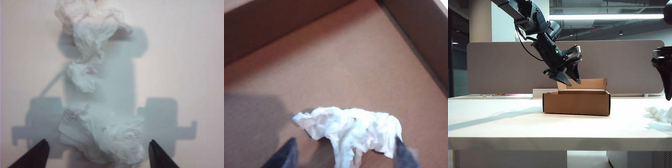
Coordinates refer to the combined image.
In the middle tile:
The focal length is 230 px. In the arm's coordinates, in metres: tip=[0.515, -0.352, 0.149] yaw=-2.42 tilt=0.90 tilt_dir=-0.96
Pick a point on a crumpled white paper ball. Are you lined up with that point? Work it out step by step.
Crumpled white paper ball: pixel (350, 130)
Going straight down, the gripper lands at: (339, 147)
Offset right in the picture ≈ 0.007 m
Offset up in the picture ≈ 0.010 m
Picture right, in the arm's axes = (cos(yaw), sin(yaw)) = (cos(-2.42), sin(-2.42)) = (-0.751, -0.661)
Picture up, in the arm's axes = (-sin(yaw), cos(yaw)) = (0.661, -0.751)
Move = offset right * picture right + offset up * picture up = 0.007 * (-0.751, -0.661) + 0.010 * (0.661, -0.751) = (0.001, -0.012) m
New position = tip + move = (0.515, -0.352) + (0.001, -0.012) = (0.516, -0.364) m
Length of the move = sqrt(0.001^2 + (-0.012)^2) = 0.012 m
Lined up (within 0.02 m)? 0.012 < 0.02, so yes
